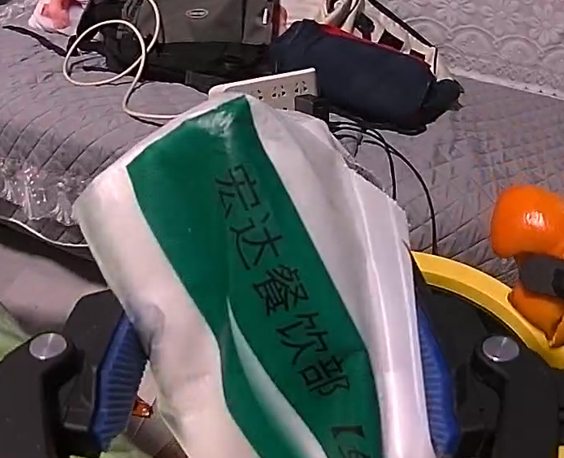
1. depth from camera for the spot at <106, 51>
~93.7 centimeters.
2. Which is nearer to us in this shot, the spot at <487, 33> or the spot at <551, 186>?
The spot at <551, 186>.
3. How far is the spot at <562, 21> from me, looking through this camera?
~100.8 centimeters.
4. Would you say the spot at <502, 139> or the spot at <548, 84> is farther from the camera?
The spot at <548, 84>.
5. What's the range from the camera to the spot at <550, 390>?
~7.1 centimeters.
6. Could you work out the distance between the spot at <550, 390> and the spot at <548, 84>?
~124.7 centimeters.
